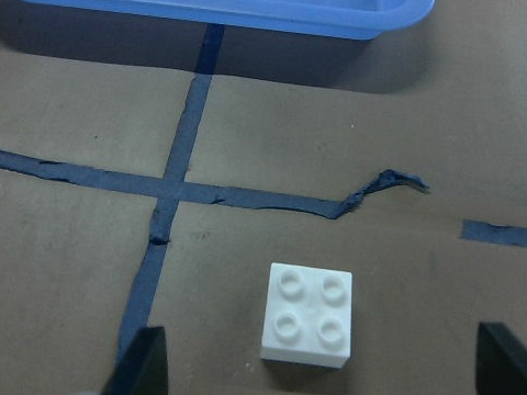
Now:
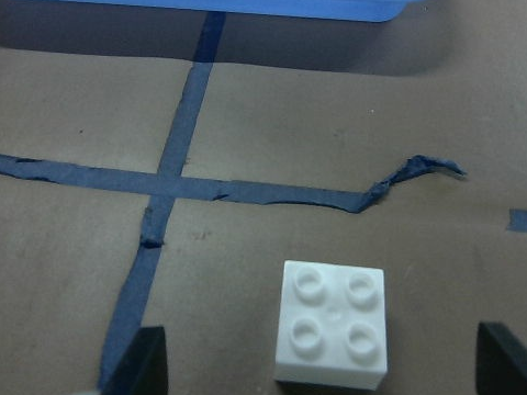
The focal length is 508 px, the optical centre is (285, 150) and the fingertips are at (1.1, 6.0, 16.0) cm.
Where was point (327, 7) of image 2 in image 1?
[315, 29]
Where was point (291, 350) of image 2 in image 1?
[274, 337]
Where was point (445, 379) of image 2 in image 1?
[397, 361]
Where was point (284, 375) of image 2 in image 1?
[269, 355]
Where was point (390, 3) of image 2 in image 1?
[370, 30]
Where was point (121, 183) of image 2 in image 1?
[132, 186]
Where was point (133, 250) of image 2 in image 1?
[143, 246]
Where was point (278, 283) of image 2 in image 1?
[265, 279]
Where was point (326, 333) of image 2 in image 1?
[303, 324]
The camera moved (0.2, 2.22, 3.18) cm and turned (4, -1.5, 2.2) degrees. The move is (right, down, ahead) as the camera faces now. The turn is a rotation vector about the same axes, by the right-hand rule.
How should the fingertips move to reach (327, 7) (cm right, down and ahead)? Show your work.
Match in image 1: (315, 29)
Lens distortion: small
Corrected for the turn = (315, 29) rotated by (-4, 1.5, -2.2) degrees = (324, 64)
Parallax in y = 64 − 7 = 57 px
Pixels from centre = 64 − 150 = -86 px
Depth = (focal length × move down − pixels from centre × move ahead) / parallax = (508 × 2.22 − (-86) × 3.18) / 57 = (1127.76 − (-273.48)) / 57 = 1401.24 / 57 = 24.6 cm
Right of the camera = (x − centre x) × depth / focal length = (327 − 285) × 24.6 / 508 = 2.0 cm
Down from the camera = (y − centre y) × depth / focal length = (7 − 150) × 24.6 / 508 = -6.9 cm
From the fingertips = (right, down, depth) − fingertips = (2.0, -6.9, 24.6) − (1.1, 6.0, 16.0) = (0.9, -12.9, 8.6) cm
Between the fingers? no
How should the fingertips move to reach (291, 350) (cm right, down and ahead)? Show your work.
Match in image 1: (274, 337)
Lens distortion: small
Corrected for the turn = (274, 337) rotated by (-4, 1.5, -2.2) degrees = (295, 378)
Parallax in y = 378 − 350 = 28 px
Pixels from centre = 378 − 150 = 228 px
Depth = (focal length × move down − pixels from centre × move ahead) / parallax = (508 × 2.22 − 228 × 3.18) / 28 = (1127.76 − 725.04) / 28 = 402.72 / 28 = 14.4 cm
Right of the camera = (x − centre x) × depth / focal length = (291 − 285) × 14.4 / 508 = 0.2 cm
Down from the camera = (y − centre y) × depth / focal length = (350 − 150) × 14.4 / 508 = 5.7 cm
From the fingertips = (right, down, depth) − fingertips = (0.2, 5.7, 14.4) − (1.1, 6.0, 16.0) = (-0.9, -0.3, -1.6) cm
Between the fingers? yes
